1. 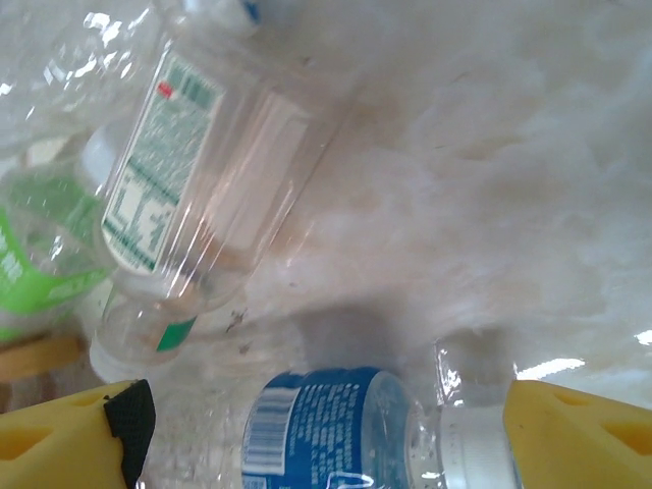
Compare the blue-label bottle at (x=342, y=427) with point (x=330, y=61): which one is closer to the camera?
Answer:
The blue-label bottle at (x=342, y=427)
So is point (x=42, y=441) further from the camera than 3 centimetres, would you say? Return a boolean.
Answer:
True
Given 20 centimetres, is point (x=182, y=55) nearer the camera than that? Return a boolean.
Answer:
True
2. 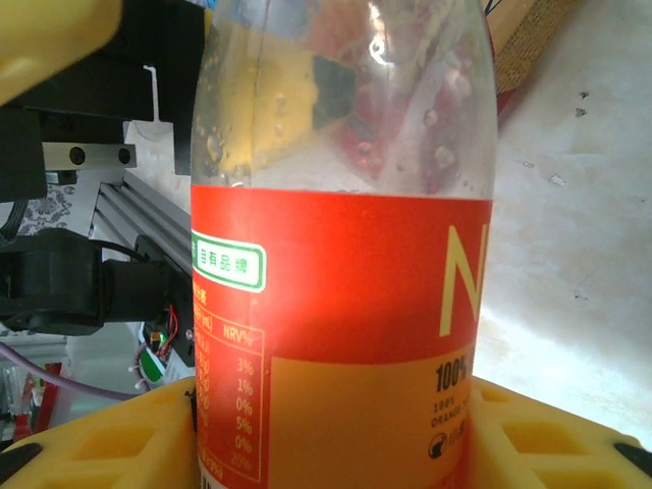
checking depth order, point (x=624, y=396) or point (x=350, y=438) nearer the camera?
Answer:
Point (x=350, y=438)
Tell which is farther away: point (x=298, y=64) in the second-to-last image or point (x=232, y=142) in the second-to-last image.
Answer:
Point (x=298, y=64) in the second-to-last image
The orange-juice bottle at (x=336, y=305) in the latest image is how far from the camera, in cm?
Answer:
About 5.7 centimetres
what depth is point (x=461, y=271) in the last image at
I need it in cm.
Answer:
About 6.2 centimetres
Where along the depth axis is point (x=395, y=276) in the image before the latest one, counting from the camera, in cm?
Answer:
About 16.9 centimetres
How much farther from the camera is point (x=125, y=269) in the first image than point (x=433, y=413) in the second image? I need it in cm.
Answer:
8.7 centimetres
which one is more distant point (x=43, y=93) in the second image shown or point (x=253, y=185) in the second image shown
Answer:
Point (x=43, y=93) in the second image shown
